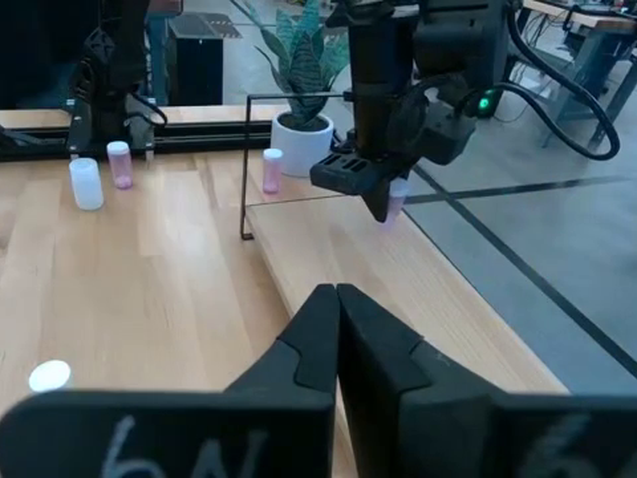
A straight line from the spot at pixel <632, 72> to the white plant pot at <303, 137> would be 3956mm long.
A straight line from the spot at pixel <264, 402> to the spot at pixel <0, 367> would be 427mm long.
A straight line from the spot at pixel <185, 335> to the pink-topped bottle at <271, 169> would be 288mm long.
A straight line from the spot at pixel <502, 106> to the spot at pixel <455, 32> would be 3916mm long.
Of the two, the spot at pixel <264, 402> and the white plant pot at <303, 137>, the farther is the white plant pot at <303, 137>.
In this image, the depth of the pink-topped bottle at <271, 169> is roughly 613mm.
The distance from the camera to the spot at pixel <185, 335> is 409mm.
